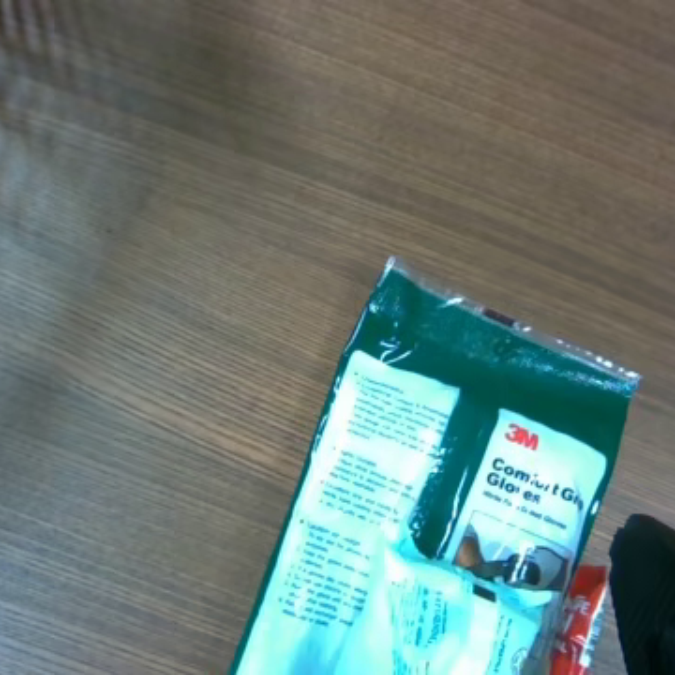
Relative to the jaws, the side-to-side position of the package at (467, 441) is 8 cm to the right.
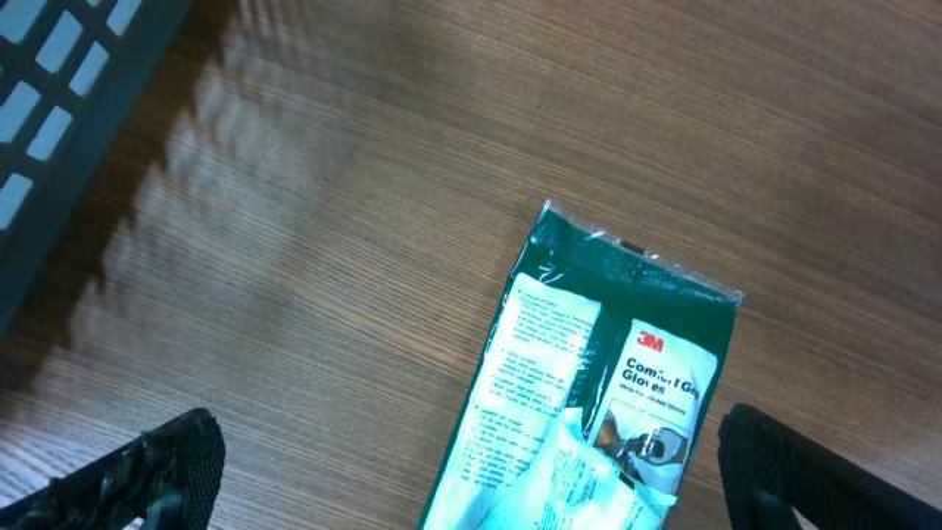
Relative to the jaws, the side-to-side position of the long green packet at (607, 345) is 8 cm to the right.
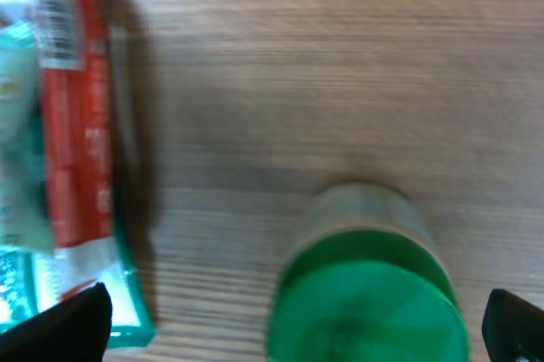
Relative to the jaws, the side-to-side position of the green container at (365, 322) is 2 cm to the right.
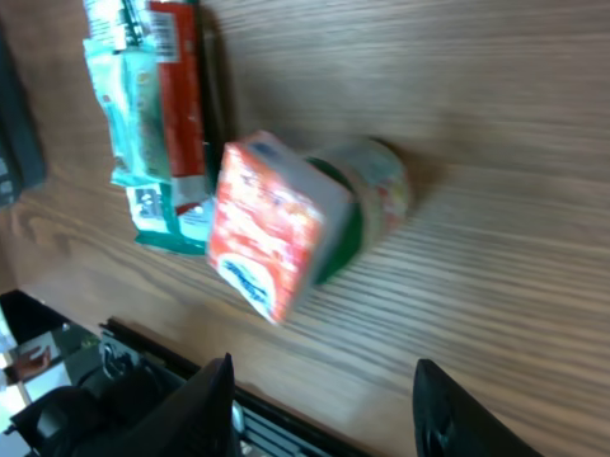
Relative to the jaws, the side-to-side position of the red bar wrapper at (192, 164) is 10 cm to the left.
